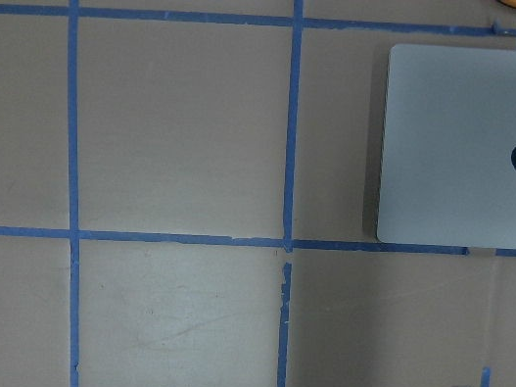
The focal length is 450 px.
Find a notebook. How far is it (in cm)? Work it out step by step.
Pixel: (482, 148)
Endpoints: (472, 248), (484, 49)
Span in the image = √((484 − 472)² + (248 − 49)²) = 199 px
Real span ≈ 21.7 cm
Depth = focal length × real span ÷ span in the image = 450 × 21.7 ÷ 199 = 49.1 cm
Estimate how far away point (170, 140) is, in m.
0.506
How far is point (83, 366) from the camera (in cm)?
53.4
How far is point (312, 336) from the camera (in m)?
0.532
